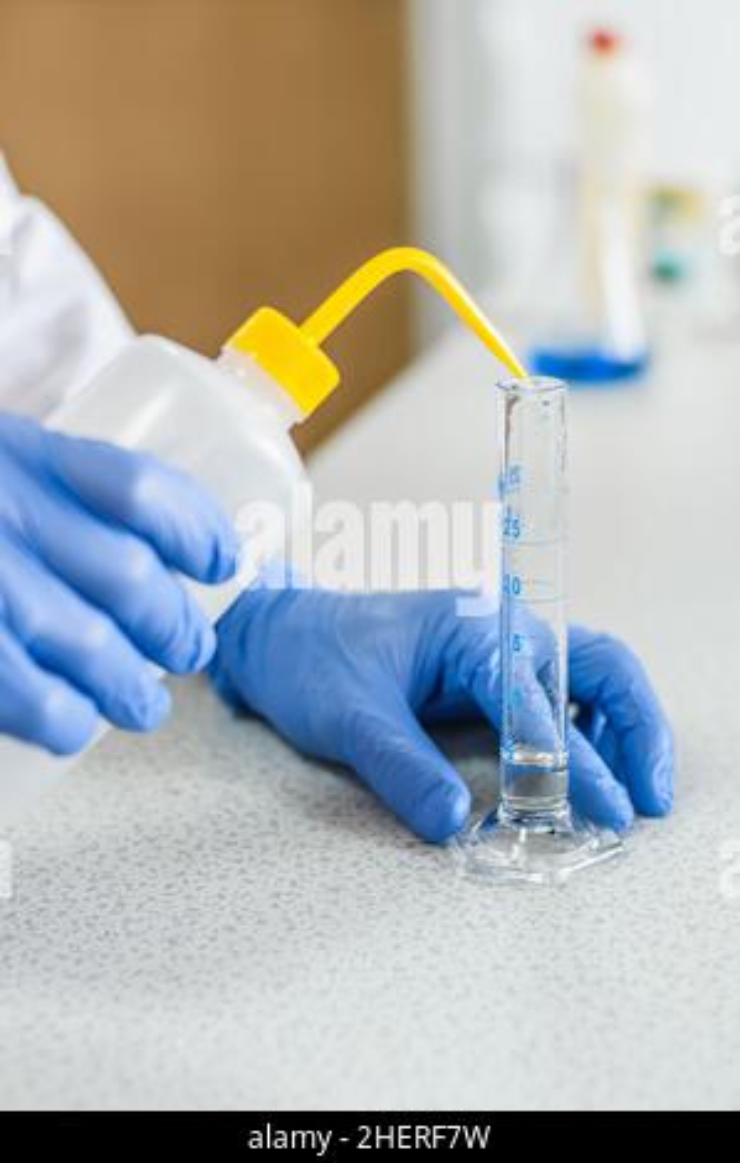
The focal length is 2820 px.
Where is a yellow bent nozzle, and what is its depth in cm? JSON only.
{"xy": [318, 327], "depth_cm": 93.2}
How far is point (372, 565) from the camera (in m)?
1.280
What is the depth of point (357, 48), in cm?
241.6
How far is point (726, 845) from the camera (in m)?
0.990
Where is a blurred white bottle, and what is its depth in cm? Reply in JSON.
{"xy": [612, 194], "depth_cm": 177.4}
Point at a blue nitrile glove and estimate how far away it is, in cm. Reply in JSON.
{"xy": [434, 679], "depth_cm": 107.6}
